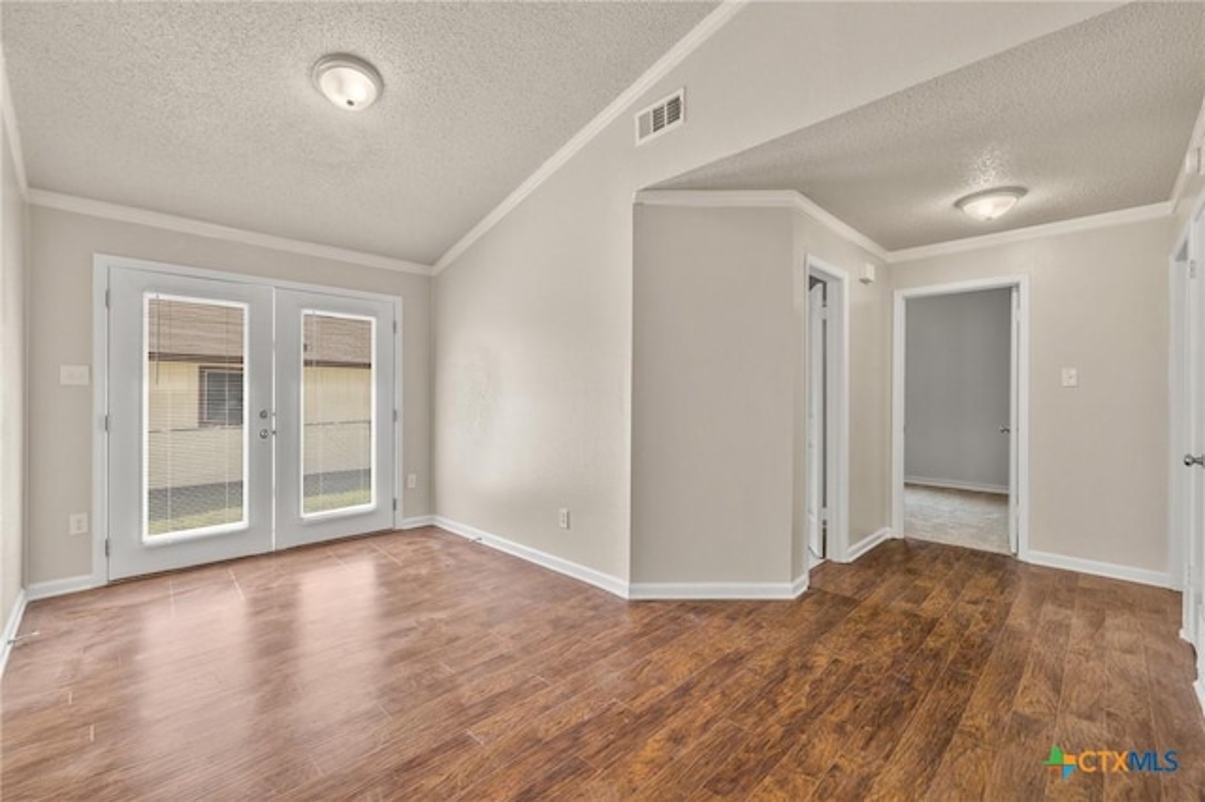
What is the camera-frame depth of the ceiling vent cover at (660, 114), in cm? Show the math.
Edge pixels: (684, 90), (637, 144)
True size parallel to the image plane ≈ 41.1 cm
Apparent size = √((684 − 637)² + (144 − 90)²) = 72 px
Focal length ≈ 520 px
Depth = focal length × true size / apparent size = 520 × 41.1 / 72 = 296.8 cm
